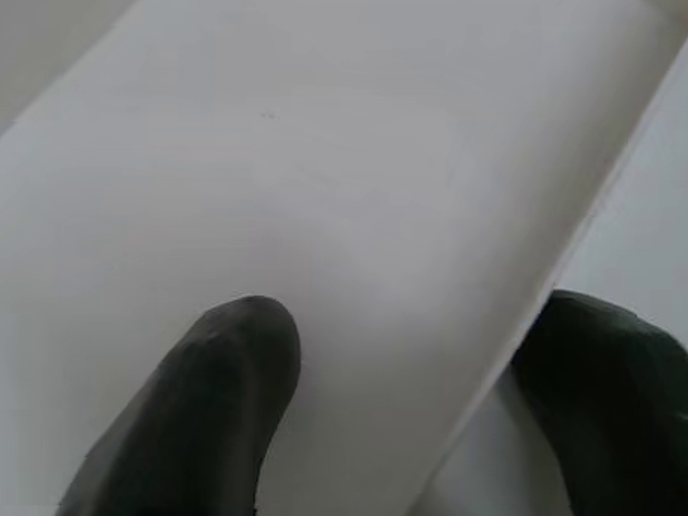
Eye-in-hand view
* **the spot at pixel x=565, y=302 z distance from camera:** 8.6 cm.
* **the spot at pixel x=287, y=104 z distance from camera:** 15.6 cm.
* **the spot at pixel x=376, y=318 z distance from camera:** 11.3 cm.
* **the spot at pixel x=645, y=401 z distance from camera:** 6.4 cm.
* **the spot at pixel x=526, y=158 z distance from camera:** 12.4 cm.
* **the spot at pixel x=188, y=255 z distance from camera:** 13.7 cm.
